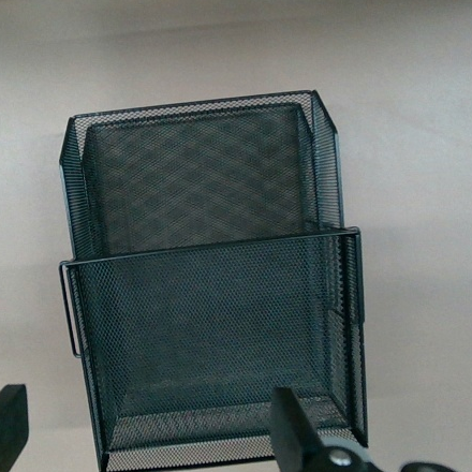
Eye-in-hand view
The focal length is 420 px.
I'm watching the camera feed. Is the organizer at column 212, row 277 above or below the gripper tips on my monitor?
Above
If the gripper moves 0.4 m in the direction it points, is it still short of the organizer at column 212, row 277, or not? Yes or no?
No
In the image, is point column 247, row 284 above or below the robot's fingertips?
Above
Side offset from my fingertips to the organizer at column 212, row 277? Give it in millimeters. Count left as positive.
-51
